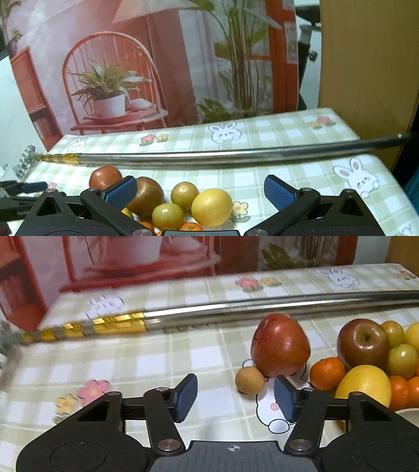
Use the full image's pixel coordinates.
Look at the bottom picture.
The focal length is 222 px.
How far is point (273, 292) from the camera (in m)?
0.358
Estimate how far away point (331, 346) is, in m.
0.258
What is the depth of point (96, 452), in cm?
4.9
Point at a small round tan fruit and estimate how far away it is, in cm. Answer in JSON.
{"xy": [250, 380], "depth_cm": 19.6}
